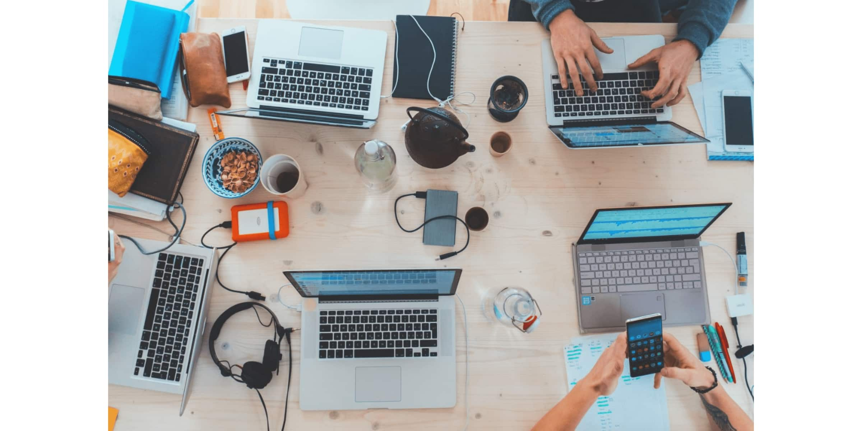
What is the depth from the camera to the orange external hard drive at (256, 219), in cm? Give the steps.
Edges: (231, 224), (289, 219)
Actual size parallel to the image plane ≈ 15.5 cm
Size in the image = sqrt((289 - 231)^2 + (224 - 219)^2) = 58 px
Focal length ≈ 420 px
Depth = focal length * actual size / size in the image = 420 * 15.5 / 58 = 112.2 cm
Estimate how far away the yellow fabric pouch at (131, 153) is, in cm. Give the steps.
Edges: (120, 123), (120, 196)
Actual size parallel to the image plane ≈ 18.4 cm
Size in the image = 196 - 123 = 73 px
Depth = focal length * actual size / size in the image = 420 * 18.4 / 73 = 105.9 cm
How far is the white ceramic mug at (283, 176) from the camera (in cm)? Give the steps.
Edges: (260, 181), (306, 181)
Actual size parallel to the image plane ≈ 12.2 cm
Size in the image = 306 - 260 = 46 px
Depth = focal length * actual size / size in the image = 420 * 12.2 / 46 = 111.4 cm
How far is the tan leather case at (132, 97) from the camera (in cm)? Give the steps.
Edges: (108, 87), (160, 103)
Actual size parallel to the image plane ≈ 14.2 cm
Size in the image = sqrt((160 - 108)^2 + (103 - 87)^2) = 54 px
Depth = focal length * actual size / size in the image = 420 * 14.2 / 54 = 110.4 cm
